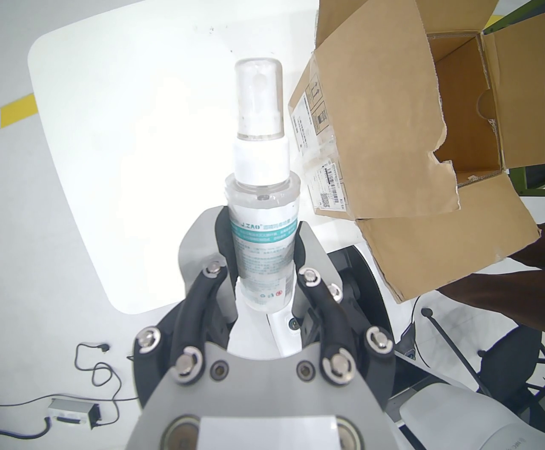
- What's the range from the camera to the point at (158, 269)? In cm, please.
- ~41.9 cm
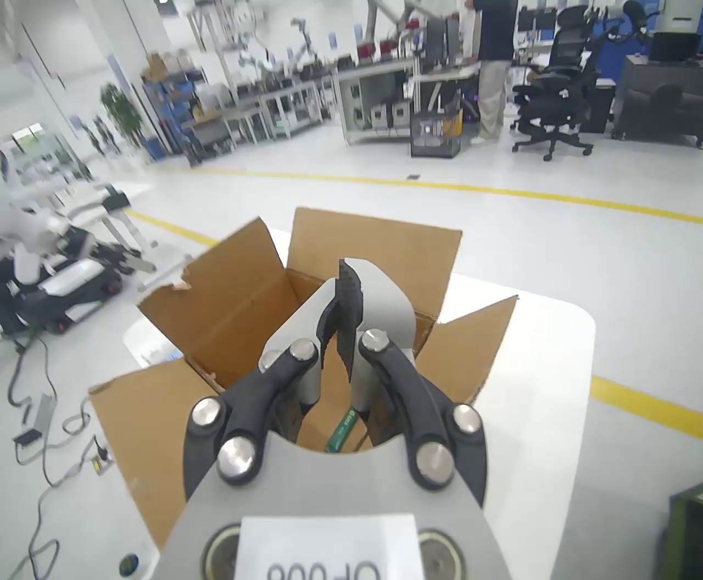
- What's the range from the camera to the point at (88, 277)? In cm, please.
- ~183.4 cm
